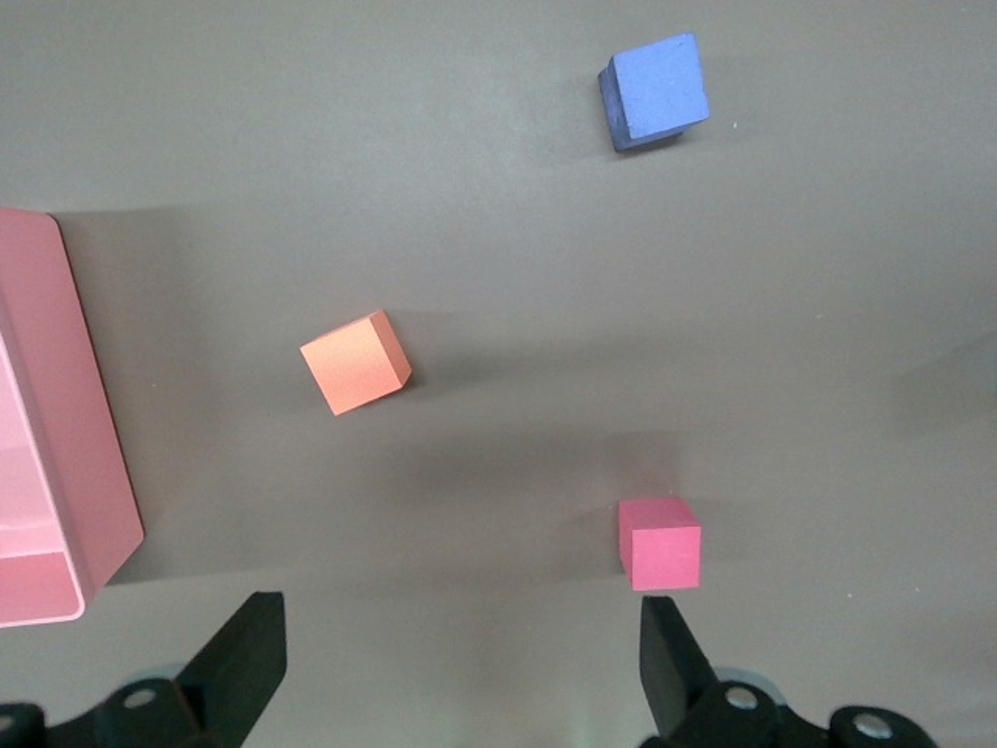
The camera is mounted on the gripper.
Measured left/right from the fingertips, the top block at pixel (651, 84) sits 0.114m to the right.
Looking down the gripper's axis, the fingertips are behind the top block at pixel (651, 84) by 0.279m.
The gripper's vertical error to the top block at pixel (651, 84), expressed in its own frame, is 0.246m up.
